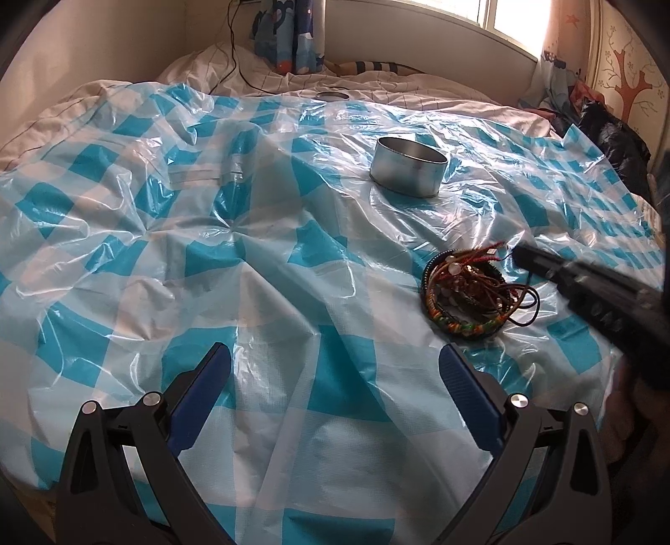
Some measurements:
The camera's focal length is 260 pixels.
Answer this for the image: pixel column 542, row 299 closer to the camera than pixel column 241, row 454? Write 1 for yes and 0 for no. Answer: 0
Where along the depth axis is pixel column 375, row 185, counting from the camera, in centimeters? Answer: 30
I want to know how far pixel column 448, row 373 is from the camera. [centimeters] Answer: 10
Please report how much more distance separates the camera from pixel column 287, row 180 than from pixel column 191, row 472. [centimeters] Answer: 17
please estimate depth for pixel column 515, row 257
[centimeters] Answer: 16
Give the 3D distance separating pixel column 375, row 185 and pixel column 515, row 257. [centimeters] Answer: 19
